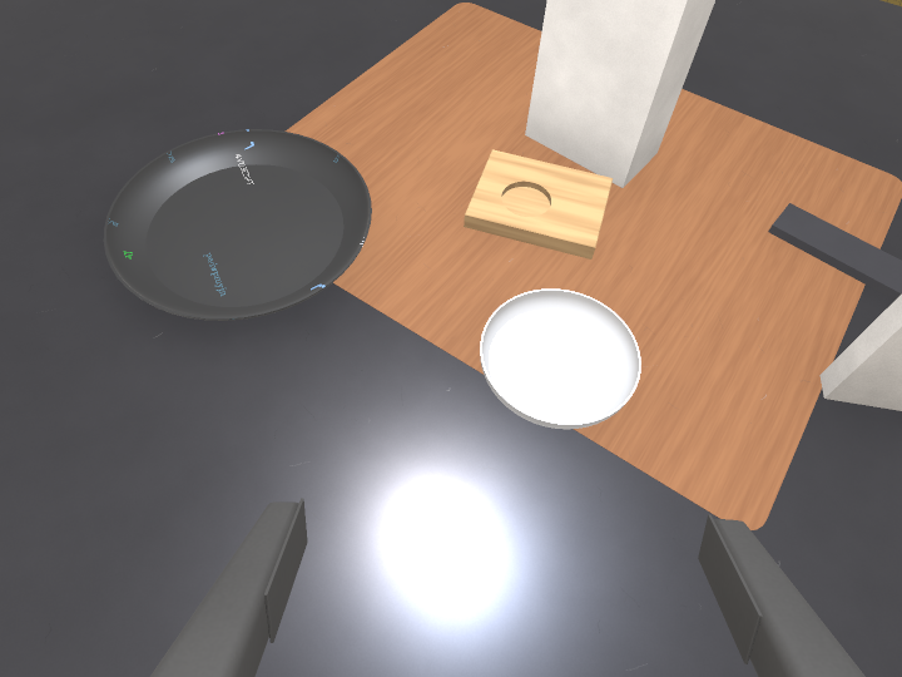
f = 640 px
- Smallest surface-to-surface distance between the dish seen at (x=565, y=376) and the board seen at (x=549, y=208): 4.1 cm
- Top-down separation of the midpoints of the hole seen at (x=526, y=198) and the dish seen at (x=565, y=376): 11.7 cm
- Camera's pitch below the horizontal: 56°
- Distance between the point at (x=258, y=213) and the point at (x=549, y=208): 17.9 cm
